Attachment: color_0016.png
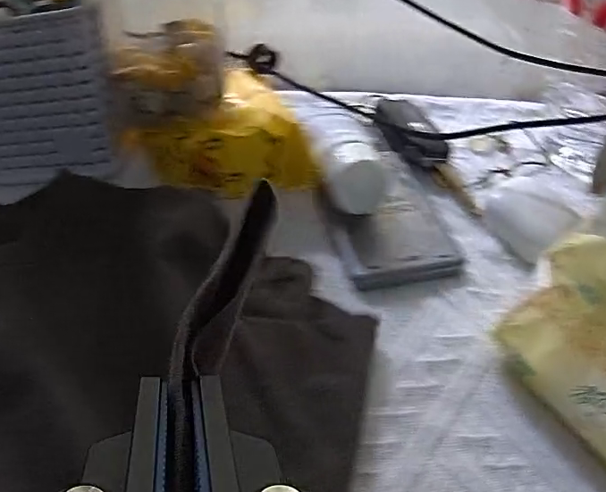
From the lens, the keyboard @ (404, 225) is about 11.4 inches away.
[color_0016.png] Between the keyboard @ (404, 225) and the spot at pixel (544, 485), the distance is 5.9 inches.
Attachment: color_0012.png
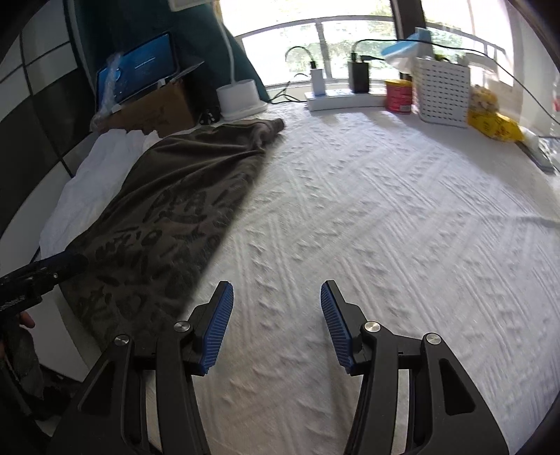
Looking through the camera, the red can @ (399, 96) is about 10.8 inches away.
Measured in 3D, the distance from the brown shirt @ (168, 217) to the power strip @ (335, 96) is 13.8 inches.
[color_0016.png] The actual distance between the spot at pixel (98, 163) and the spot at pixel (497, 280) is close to 9.3 inches.
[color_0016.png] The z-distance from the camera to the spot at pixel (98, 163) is 12.4 inches.
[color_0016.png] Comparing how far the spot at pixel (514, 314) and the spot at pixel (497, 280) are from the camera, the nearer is the spot at pixel (514, 314).
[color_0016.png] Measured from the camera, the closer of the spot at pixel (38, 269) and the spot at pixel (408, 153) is the spot at pixel (38, 269).
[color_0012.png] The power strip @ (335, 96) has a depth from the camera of 13.3 inches.
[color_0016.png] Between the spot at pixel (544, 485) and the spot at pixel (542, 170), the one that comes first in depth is the spot at pixel (544, 485).
